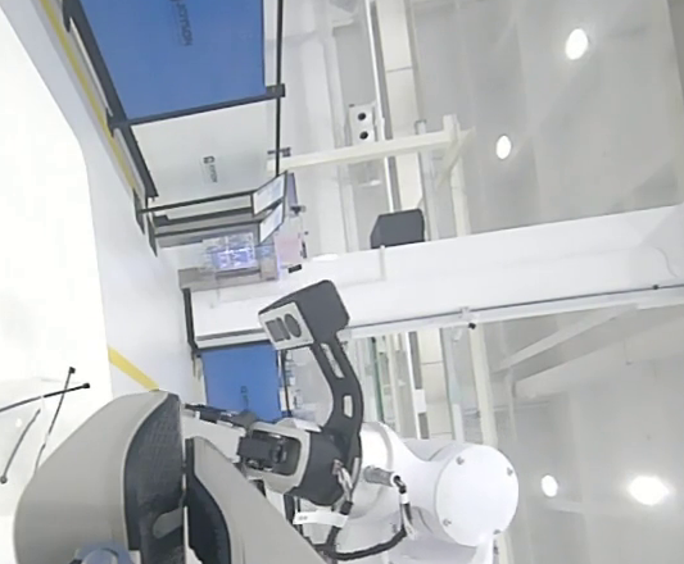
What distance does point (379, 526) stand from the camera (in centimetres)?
41.2

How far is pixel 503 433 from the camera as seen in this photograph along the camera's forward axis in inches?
189.36

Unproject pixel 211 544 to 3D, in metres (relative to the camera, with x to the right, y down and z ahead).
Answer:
(-0.022, 0.046, 0.096)

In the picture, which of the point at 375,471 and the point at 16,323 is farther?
the point at 16,323

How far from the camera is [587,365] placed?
4161mm

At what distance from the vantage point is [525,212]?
4.432 metres

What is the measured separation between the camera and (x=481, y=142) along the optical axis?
15.718 feet

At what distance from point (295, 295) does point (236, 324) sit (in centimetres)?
380.3

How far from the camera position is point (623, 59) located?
3.771 meters

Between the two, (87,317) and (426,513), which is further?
(87,317)

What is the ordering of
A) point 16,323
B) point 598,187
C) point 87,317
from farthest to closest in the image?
point 598,187
point 87,317
point 16,323

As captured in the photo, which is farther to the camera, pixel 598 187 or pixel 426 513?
pixel 598 187

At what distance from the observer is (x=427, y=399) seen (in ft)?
16.223

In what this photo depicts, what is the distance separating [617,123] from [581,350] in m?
1.307

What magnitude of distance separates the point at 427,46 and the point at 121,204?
106.67 inches

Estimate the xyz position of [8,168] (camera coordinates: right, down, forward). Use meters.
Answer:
(-0.269, -0.100, 0.466)

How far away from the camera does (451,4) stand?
5.155m

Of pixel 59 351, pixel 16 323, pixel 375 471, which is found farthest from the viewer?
pixel 59 351

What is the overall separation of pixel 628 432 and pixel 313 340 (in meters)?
3.894

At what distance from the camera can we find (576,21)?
4.059 meters

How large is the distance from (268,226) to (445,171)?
56.89 inches

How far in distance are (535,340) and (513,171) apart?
1.124 metres

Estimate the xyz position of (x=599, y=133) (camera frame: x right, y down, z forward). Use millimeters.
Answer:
(1325, -740, 3904)
